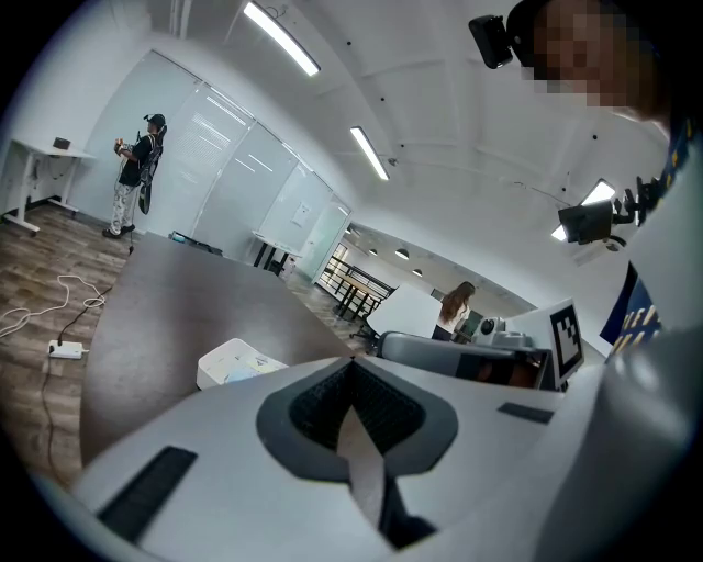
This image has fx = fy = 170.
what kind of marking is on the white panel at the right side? a blocky black and white square marker
Determine the distance from the surface at (x=422, y=135) to the surface at (x=235, y=324). In m, please. 3.60 meters
Give me the range from the camera to the surface at (x=223, y=240). In m, please. 2.37 meters
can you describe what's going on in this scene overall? it's a fisheye view of a bright indoor workspace with a wood-look floor, long ceiling lights and glossy panels along one wall. a few people are around, including one standing by the panels at the left and one with long hair further back. a dark table runs through the middle, with the pale gripper body filling the foreground.
Calculate the distance from the surface at (x=376, y=175) to the point @ (x=233, y=361). In m, please. 4.50 meters
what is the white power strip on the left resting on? it's on the wood-look floor.
